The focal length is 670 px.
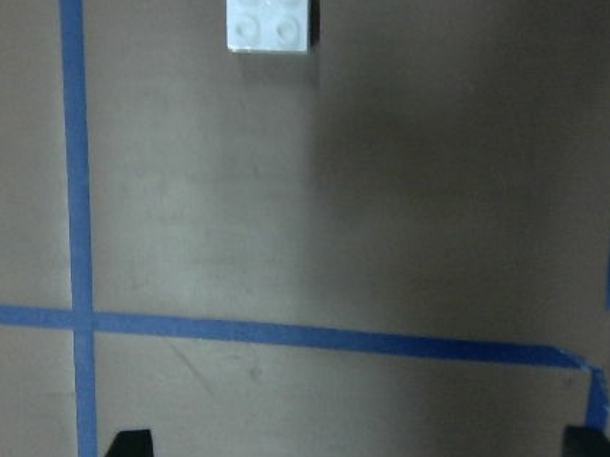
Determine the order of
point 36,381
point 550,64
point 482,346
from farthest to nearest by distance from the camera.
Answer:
point 36,381, point 482,346, point 550,64

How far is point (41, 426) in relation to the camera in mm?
340

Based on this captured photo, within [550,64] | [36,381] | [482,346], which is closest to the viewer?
[550,64]

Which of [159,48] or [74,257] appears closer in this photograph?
[159,48]

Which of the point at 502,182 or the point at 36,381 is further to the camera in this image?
the point at 36,381

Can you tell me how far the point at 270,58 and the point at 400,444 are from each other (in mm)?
191

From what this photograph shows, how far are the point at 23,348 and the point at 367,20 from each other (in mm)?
224

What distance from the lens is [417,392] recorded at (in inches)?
12.42

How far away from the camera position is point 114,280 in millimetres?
316

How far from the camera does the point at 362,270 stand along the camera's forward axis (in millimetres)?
303

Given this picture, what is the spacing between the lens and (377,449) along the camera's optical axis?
326mm

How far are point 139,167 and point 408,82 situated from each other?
126mm

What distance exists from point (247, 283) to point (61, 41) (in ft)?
0.45

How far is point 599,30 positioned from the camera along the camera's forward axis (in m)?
0.27

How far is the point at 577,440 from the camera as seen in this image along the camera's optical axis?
14.0 cm

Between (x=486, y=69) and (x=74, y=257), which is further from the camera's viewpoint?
(x=74, y=257)

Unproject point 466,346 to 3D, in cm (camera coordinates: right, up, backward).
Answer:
(7.4, -5.4, -30.7)

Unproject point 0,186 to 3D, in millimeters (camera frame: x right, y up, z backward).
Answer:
(-140, 19, -308)

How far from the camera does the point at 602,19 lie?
26.7 centimetres

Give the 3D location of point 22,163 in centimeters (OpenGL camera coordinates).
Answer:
(-12.9, 3.0, -30.5)

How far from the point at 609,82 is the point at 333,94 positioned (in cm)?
11.5

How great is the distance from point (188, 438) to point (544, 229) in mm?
197

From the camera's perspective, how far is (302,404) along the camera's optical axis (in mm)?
323
